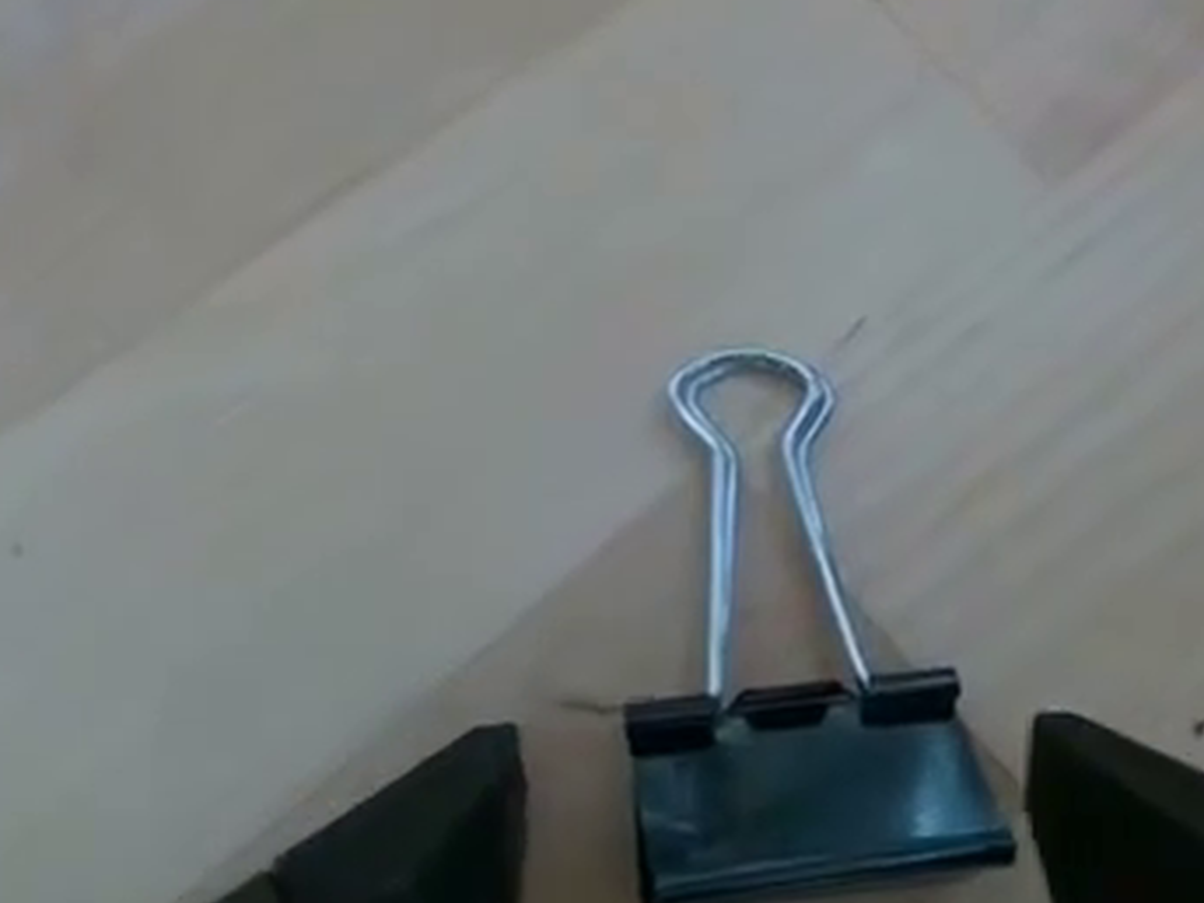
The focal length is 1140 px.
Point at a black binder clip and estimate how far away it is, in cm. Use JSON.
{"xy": [806, 785], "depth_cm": 10.3}
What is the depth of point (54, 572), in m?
0.11
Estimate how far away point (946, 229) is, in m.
0.13
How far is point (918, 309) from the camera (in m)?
0.12
